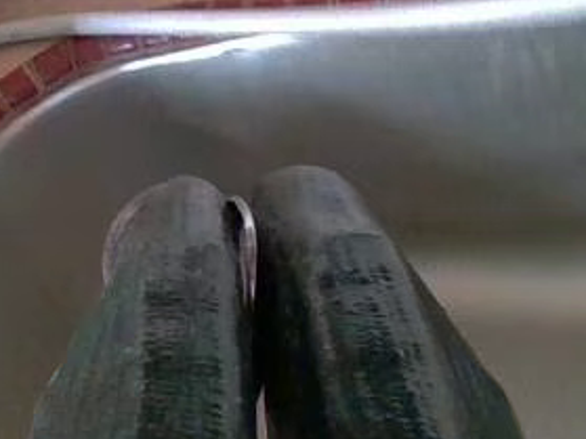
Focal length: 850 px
Input: what depth is point x=341, y=89 at
Output: That's 0.32 meters.
Input: what depth is point x=82, y=162 at
Output: That's 0.38 meters.
Input: what depth is point x=454, y=72 at
Output: That's 0.29 meters.
Input: what depth is point x=139, y=303 at
Output: That's 0.07 meters.
Input: what depth is point x=381, y=303 at
Output: That's 0.07 meters.
